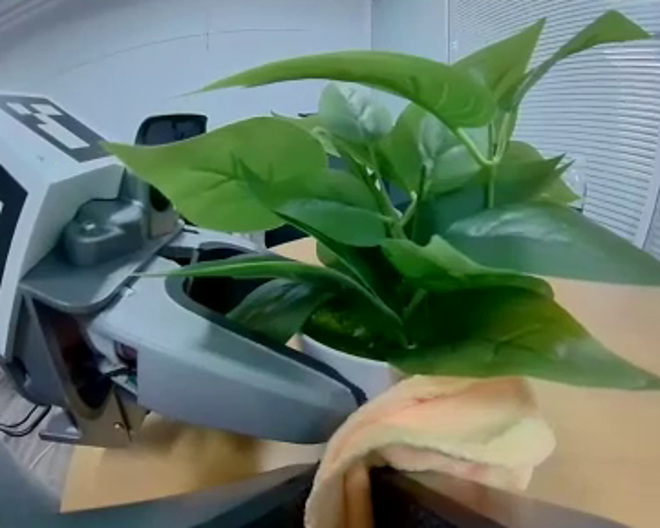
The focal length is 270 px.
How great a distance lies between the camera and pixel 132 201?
0.12 metres

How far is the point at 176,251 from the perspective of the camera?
13.0 cm

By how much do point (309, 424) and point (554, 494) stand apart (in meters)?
0.16

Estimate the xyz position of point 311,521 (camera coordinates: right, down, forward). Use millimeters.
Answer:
(-8, 82, 65)

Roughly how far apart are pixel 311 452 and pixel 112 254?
0.16m

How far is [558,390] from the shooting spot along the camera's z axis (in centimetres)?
17.3

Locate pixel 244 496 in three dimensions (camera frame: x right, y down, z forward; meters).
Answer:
(-0.026, 0.064, 0.060)

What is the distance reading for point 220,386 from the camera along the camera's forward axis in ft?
0.24

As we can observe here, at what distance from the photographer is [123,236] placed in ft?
0.33

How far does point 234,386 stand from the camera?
74 mm

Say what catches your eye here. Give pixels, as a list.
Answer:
- yellow cloth (450, 424)

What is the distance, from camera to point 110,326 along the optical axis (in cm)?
7.6

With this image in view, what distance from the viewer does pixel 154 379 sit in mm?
75
